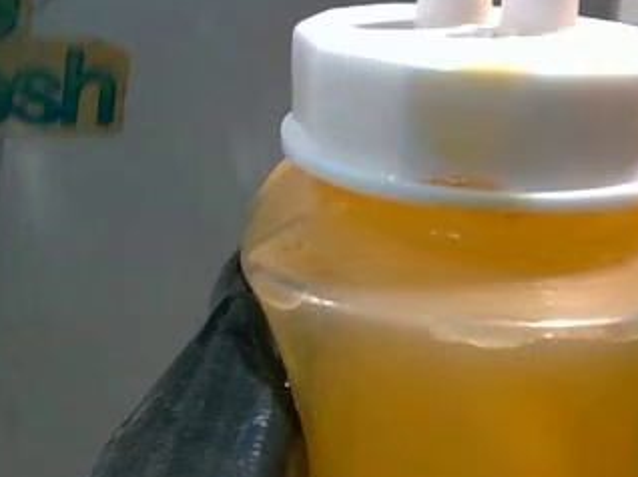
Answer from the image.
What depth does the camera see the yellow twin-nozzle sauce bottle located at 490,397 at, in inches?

2.3

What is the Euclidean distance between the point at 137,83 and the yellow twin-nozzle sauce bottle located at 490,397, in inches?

12.7

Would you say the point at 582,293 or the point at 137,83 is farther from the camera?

point at 137,83

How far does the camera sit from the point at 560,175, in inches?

2.3

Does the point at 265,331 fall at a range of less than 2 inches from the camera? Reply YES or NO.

NO.

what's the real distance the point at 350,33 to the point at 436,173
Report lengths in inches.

0.5

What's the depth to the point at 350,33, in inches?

2.5

